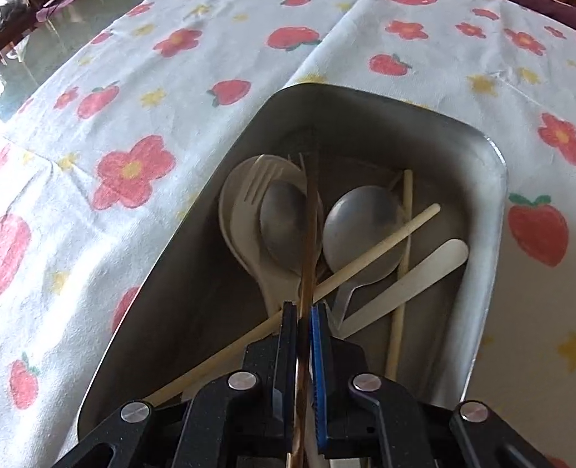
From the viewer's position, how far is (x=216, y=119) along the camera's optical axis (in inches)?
9.43

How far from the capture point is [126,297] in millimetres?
177

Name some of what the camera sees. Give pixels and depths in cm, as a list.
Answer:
- fork (250, 211): 15.4 cm
- dark brown chopstick (310, 234): 15.2 cm
- steel tray (484, 167): 14.4 cm

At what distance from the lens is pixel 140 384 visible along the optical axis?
0.127 m

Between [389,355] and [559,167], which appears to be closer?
[389,355]

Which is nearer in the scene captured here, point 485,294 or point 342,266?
point 485,294

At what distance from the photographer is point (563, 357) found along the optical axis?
0.436 ft

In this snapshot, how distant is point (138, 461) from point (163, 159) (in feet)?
0.674

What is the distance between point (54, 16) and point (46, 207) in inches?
24.70

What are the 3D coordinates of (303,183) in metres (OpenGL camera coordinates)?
(0.007, 0.024, -0.163)

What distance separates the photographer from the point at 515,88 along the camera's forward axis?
9.27 inches

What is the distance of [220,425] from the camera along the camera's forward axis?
0.063m

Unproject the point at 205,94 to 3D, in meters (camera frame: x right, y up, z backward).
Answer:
(-0.068, 0.112, -0.257)

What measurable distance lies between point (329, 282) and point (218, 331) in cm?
6.1

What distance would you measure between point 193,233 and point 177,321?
42 mm

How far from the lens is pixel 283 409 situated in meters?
0.073

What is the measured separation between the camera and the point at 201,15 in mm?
343

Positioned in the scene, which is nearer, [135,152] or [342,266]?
[342,266]
